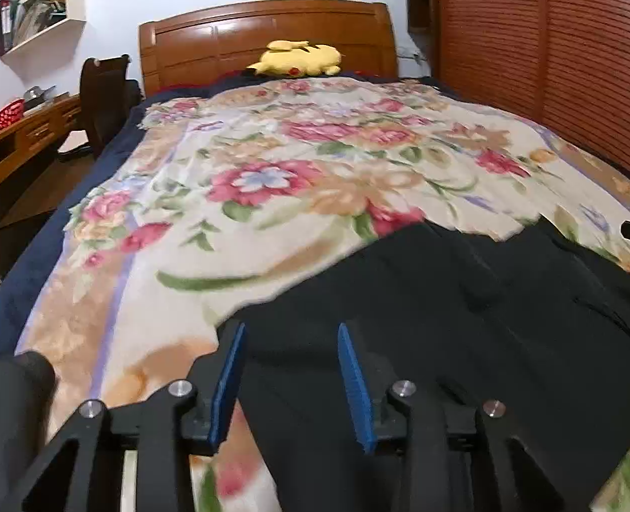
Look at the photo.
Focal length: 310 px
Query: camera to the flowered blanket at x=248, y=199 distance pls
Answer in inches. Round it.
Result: It's roughly 19 in from the lens.
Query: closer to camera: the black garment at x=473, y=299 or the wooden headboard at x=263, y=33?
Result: The black garment, I think.
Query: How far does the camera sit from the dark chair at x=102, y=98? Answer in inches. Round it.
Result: It's roughly 32 in from the lens.
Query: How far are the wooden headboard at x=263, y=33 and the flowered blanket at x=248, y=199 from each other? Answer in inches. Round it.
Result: That's roughly 55 in.
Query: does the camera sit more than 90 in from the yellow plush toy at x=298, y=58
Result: No
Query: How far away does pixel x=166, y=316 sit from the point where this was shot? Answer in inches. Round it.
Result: About 12 in.
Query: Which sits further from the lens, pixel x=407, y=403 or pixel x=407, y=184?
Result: Pixel x=407, y=184 sits farther back.
